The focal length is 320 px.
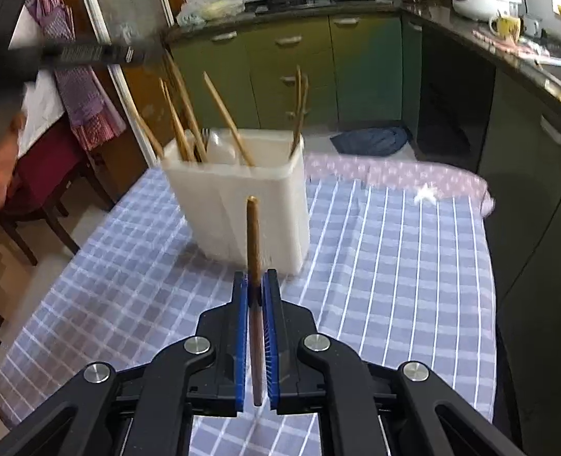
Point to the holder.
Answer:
[242,206]

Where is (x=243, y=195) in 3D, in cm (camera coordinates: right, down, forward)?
(-3.4, -3.0, 29.0)

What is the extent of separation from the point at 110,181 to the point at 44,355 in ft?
4.65

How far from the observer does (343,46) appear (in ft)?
4.81

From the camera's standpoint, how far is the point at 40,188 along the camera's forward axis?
3.625 feet

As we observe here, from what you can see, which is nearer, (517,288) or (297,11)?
(517,288)

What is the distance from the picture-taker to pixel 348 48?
4.828ft

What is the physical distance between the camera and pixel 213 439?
0.25m

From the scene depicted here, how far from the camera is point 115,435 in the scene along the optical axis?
0.06 m

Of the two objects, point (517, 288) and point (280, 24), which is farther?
point (280, 24)

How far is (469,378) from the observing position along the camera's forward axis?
0.25m

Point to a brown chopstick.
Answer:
(253, 237)

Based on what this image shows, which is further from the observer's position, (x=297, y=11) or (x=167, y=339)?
(x=297, y=11)

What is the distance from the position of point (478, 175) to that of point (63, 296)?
1212 mm

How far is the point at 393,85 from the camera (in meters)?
1.62

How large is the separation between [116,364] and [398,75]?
6.010 ft

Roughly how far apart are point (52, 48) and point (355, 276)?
0.36 m

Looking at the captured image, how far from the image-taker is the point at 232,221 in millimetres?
327

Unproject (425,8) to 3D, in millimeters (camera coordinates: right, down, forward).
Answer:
(760, -1065, 1189)
